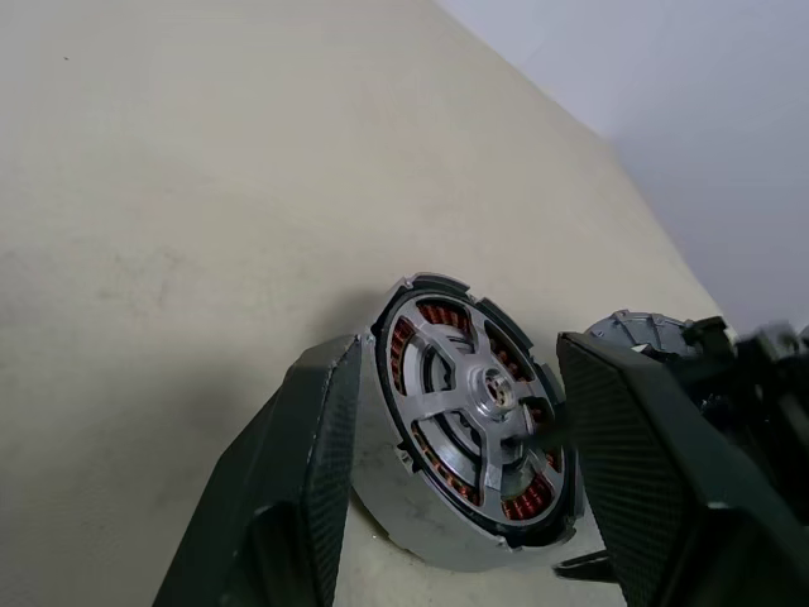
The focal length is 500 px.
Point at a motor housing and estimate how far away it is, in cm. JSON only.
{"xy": [430, 543], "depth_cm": 12.3}
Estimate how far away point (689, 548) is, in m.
0.059
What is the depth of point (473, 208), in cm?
28.6
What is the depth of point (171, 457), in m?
0.106
